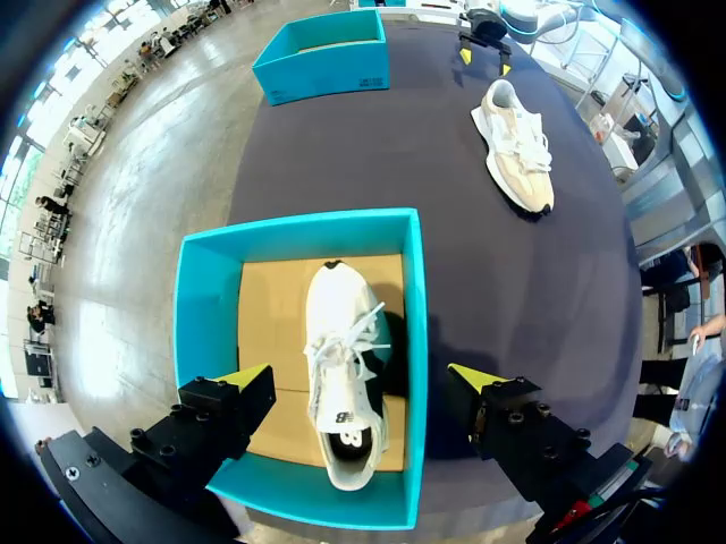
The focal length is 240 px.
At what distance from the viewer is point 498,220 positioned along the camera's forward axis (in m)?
0.354

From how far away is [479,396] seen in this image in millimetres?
71

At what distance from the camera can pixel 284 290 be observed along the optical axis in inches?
14.53

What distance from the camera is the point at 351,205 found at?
1.270ft

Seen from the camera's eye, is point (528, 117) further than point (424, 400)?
Yes

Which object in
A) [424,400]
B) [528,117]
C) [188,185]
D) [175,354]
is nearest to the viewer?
[424,400]

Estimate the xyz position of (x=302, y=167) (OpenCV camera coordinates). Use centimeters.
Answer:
(-11.2, -21.2, 41.5)

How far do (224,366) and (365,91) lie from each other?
641 millimetres

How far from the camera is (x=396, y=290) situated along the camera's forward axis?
0.350 m

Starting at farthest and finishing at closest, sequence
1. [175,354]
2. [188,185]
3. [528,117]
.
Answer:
[188,185] > [528,117] > [175,354]

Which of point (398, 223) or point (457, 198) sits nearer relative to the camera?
point (398, 223)

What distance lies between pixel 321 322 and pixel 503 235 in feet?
1.046

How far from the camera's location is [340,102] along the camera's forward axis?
1.455 feet

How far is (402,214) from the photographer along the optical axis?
0.228 meters

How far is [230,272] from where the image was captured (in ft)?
1.164

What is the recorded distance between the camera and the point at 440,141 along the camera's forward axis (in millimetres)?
394

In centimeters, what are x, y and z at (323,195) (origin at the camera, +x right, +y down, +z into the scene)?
(-6.5, -14.3, 39.7)

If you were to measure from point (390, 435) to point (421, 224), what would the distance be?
33.6cm

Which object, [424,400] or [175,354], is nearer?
[424,400]

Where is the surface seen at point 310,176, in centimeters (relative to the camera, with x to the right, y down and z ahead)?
(-9.4, -18.8, 40.9)

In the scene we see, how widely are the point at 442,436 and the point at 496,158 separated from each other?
48.1 cm

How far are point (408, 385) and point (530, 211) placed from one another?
0.334 m

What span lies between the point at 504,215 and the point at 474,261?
0.108 meters
